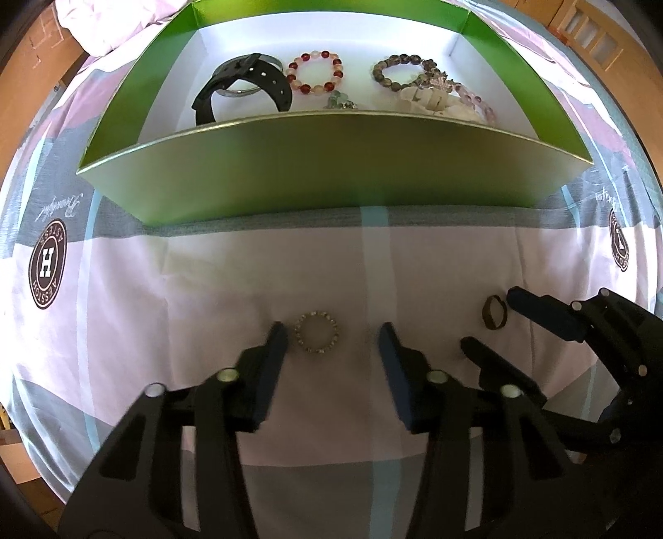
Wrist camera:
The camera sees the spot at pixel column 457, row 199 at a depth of 0.140 m.
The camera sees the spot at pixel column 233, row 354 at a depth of 0.120 m.
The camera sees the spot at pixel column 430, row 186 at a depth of 0.123 m.
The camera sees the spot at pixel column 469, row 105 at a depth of 0.149 m.
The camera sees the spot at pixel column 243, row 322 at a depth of 0.125 m.
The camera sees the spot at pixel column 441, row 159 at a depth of 0.098 m.
